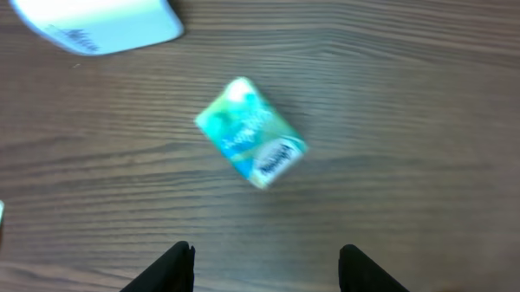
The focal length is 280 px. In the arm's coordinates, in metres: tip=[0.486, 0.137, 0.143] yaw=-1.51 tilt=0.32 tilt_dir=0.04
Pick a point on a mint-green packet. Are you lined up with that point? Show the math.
Mint-green packet: pixel (252, 134)
Going straight down, the gripper lands at: (273, 177)
Error right in the picture ≈ -0.016 m
Error up in the picture ≈ 0.037 m
Picture right, in the arm's axes = (cos(yaw), sin(yaw)) = (cos(-1.51), sin(-1.51)) = (0.061, -0.998)
Picture up, in the arm's axes = (-sin(yaw), cos(yaw)) = (0.998, 0.061)
Move = error right * picture right + error up * picture up = -0.016 * (0.061, -0.998) + 0.037 * (0.998, 0.061) = (0.036, 0.018) m
Target = tip + move = (0.486, 0.137) + (0.036, 0.018) = (0.522, 0.155) m
Length of the move = sqrt(0.036^2 + 0.018^2) = 0.040 m
Lined up (within 0.02 m)? 0.040 >= 0.02, so no
